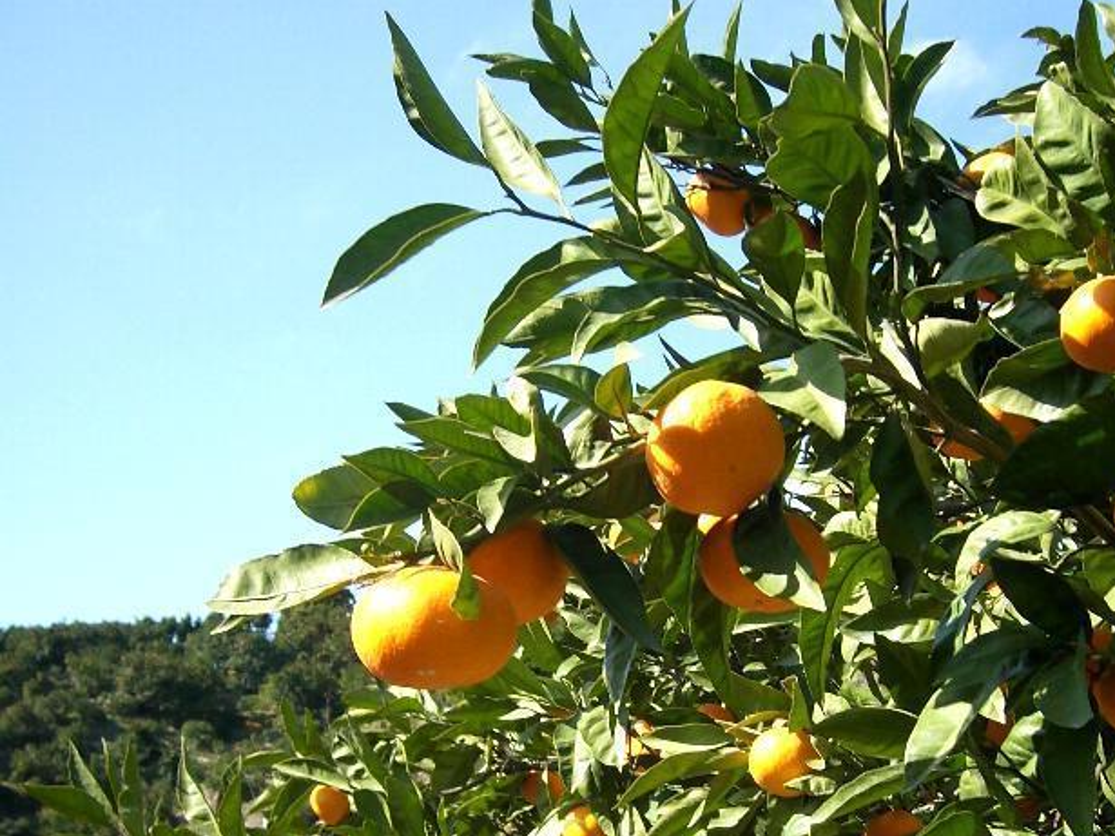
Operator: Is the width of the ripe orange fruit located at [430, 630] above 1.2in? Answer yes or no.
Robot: Yes
